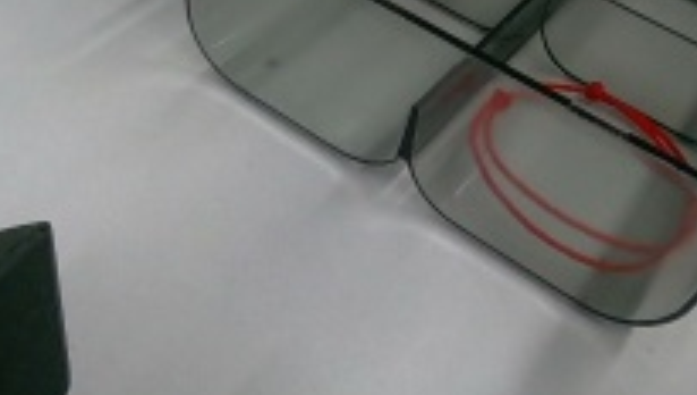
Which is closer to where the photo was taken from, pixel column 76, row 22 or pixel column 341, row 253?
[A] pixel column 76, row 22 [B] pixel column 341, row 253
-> [B] pixel column 341, row 253
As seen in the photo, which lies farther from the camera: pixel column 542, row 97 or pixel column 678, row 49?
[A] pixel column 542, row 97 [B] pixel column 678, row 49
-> [B] pixel column 678, row 49
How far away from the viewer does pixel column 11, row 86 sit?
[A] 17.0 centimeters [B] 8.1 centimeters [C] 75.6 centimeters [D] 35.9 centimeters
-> [A] 17.0 centimeters
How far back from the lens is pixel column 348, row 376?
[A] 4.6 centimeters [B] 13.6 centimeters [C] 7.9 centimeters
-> [B] 13.6 centimeters
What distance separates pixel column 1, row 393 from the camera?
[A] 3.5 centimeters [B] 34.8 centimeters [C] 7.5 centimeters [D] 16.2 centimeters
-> [C] 7.5 centimeters
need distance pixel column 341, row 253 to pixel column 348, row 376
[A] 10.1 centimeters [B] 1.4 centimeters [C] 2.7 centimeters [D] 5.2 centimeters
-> [C] 2.7 centimeters
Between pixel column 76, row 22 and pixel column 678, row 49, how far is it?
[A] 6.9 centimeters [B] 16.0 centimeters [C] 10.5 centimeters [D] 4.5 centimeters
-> [B] 16.0 centimeters
